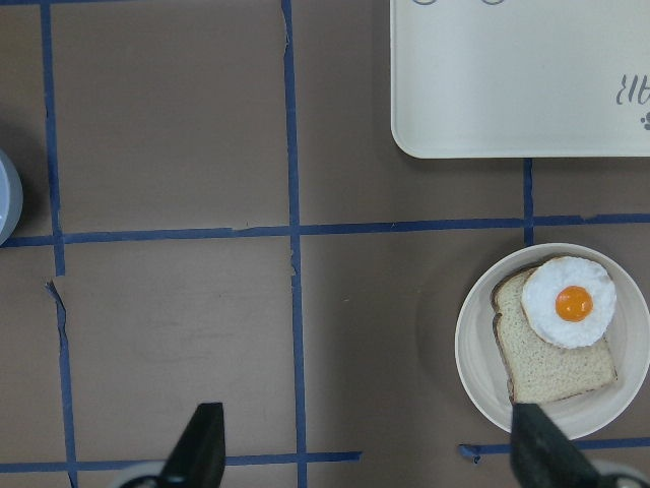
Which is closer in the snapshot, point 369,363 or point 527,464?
point 527,464

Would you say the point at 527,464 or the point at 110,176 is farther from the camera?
the point at 110,176

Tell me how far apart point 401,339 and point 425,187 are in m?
0.16

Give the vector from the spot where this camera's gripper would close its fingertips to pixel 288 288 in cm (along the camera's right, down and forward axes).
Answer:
(-5.3, -1.4, 32.8)

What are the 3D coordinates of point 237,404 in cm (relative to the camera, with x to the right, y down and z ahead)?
(-9.5, 16.6, 49.3)

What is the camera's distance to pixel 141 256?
0.48 metres

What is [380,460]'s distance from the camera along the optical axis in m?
0.50

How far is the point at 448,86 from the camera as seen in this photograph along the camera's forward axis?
0.48 meters

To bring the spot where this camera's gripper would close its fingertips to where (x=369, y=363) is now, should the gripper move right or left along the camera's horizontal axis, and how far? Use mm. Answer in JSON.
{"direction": "right", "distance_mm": 31}

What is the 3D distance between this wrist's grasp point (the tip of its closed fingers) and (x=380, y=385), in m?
0.35

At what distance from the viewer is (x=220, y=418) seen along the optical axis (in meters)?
0.14

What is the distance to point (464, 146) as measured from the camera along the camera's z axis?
0.48 metres

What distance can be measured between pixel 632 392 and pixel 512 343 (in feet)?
0.43

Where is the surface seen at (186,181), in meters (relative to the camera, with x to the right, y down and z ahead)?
(-0.144, -0.066, 0.481)

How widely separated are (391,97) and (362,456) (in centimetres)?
37.5

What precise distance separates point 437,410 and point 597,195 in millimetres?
279

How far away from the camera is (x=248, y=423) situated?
0.49m

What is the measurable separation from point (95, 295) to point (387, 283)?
0.30 meters

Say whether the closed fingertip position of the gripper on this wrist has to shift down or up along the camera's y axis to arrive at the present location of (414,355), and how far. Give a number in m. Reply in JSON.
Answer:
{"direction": "down", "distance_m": 0.057}

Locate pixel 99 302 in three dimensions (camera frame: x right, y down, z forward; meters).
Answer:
(-0.236, 0.058, 0.486)

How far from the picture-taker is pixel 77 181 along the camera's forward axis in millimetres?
480

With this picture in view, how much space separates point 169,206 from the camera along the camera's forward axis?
48.2 cm

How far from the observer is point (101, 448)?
49.4 centimetres

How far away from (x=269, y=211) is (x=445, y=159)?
188 mm
